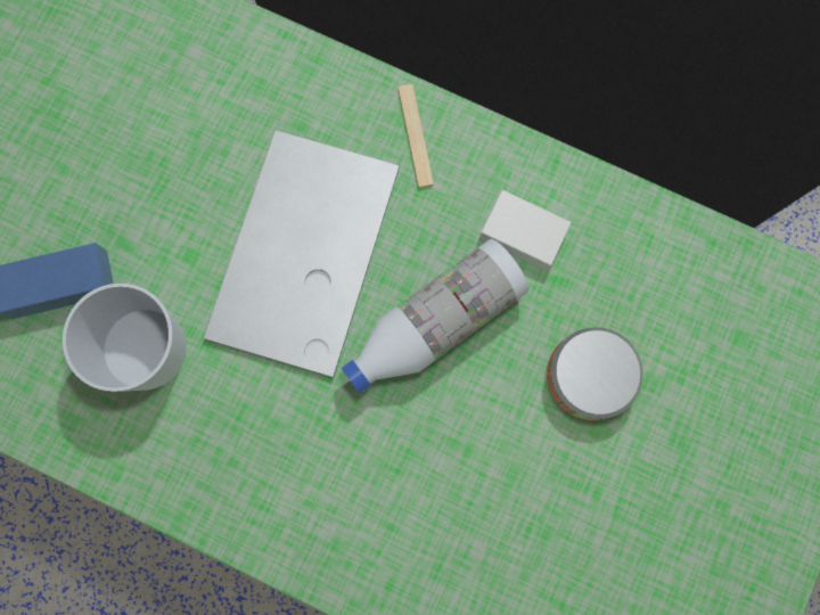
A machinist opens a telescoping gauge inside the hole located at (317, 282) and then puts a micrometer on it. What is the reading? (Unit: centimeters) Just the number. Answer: 2.6
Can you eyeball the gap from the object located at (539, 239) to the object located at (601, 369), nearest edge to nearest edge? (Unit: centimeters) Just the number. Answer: 6.7
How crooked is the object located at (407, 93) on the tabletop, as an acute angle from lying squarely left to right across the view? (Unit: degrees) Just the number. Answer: 79
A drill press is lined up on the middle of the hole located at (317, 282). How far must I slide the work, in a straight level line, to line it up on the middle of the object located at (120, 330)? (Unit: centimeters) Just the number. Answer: 17.7
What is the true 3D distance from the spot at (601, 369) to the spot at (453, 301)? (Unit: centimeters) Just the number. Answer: 15.2
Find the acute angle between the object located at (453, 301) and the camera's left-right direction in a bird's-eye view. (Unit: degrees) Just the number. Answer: 36
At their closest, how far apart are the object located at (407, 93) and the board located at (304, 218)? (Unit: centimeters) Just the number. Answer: 1.5
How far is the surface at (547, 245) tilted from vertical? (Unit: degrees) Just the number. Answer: 90
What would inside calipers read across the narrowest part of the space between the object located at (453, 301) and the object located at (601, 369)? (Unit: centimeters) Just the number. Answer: 5.6
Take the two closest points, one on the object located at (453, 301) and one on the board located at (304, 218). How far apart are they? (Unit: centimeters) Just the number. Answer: 1.5
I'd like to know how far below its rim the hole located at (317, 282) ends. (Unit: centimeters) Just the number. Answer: 0.6
